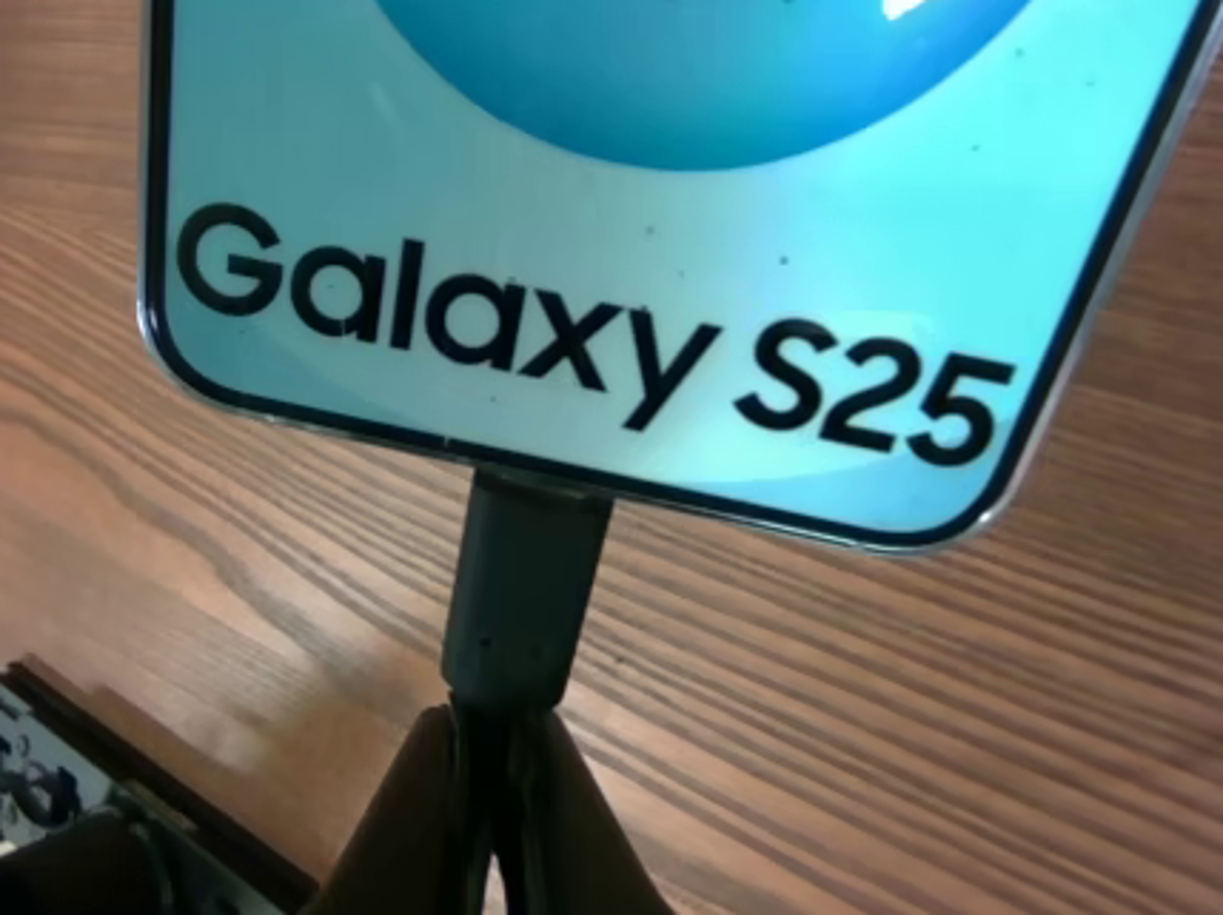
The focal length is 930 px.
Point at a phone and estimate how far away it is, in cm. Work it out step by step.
Position in the image: (651, 183)
Edges: (143, 225), (1133, 225)
Span in pixels = 1133 - 143 = 990 px
Physical span ≈ 6.8 cm
Depth = focal length · physical span / span in pixels = 930 · 6.8 / 990 = 6.4 cm
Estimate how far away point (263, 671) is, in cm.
39.9
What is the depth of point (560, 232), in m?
0.065
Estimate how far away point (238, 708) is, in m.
0.407
